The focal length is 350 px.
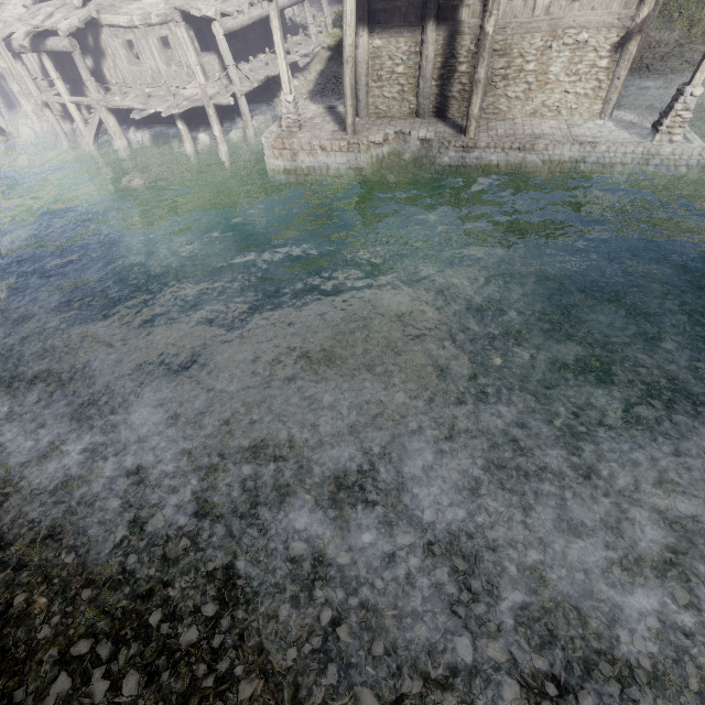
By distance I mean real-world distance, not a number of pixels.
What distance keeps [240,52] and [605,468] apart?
25.1m

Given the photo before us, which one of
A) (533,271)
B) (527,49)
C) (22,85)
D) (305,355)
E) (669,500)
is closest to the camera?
(669,500)

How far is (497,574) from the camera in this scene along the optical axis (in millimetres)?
5016

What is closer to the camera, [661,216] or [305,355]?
[305,355]

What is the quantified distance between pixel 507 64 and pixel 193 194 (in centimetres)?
1367

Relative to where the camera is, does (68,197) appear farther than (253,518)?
Yes

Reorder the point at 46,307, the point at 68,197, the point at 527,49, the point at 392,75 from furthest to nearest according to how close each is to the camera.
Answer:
the point at 68,197 > the point at 392,75 > the point at 527,49 > the point at 46,307

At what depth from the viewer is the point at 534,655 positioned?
429 centimetres

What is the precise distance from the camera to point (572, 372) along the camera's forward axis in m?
7.58

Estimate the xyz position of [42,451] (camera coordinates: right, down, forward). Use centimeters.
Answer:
(-624, 198, 709)

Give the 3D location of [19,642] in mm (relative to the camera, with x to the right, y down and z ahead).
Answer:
(-4383, 3818, 4637)

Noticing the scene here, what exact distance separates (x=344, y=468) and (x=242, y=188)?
13796 mm

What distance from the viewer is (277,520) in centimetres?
575

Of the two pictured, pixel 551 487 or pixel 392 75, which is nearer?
pixel 551 487

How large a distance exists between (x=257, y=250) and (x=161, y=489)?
8.35 m

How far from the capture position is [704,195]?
11445 mm

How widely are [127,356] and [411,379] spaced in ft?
23.9

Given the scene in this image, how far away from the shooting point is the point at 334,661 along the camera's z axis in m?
4.36

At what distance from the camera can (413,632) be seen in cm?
455

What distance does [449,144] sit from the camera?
13.3m

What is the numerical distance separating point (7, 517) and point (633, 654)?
31.2 feet

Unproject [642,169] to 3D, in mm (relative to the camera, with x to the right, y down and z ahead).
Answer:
(10306, -6512, 12516)

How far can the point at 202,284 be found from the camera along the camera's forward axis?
11117mm
